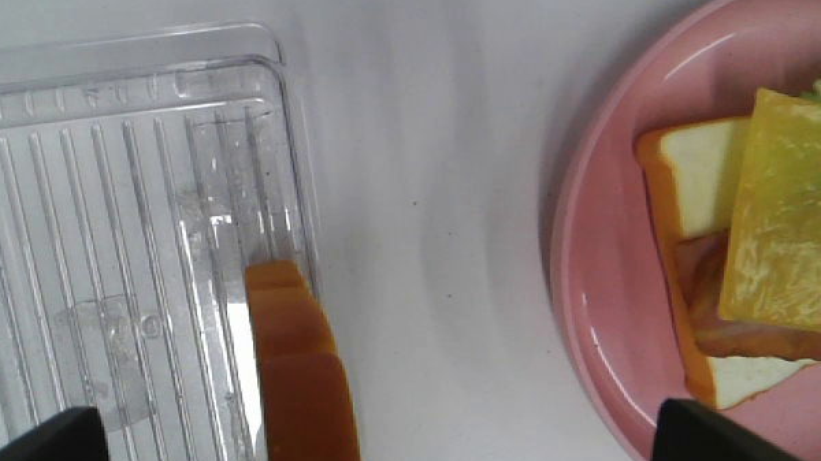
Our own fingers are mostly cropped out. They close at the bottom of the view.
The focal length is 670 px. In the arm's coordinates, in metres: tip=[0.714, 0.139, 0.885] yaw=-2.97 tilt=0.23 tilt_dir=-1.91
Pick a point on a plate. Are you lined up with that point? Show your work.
Plate: at (756, 37)
Going straight down, the gripper lands at: (366, 406)
Gap right in the picture ≈ 0.160 m
Gap up in the picture ≈ 0.099 m
Picture right, in the arm's axes = (cos(yaw), sin(yaw)) = (cos(-2.97), sin(-2.97)) = (-0.985, -0.171)
Picture up, in the arm's axes = (-sin(yaw), cos(yaw)) = (0.171, -0.985)
Move = gap right · picture right + gap up · picture up = 0.160 · (-0.985, -0.171) + 0.099 · (0.171, -0.985) = (-0.141, -0.125) m
Target = tip + move = (0.714, 0.139) + (-0.141, -0.125) = (0.573, 0.014) m
Length of the move = √((-0.141)² + (-0.125)²) = 0.188 m
Lined up (within 0.02 m)? 0.188 ≥ 0.02, so no
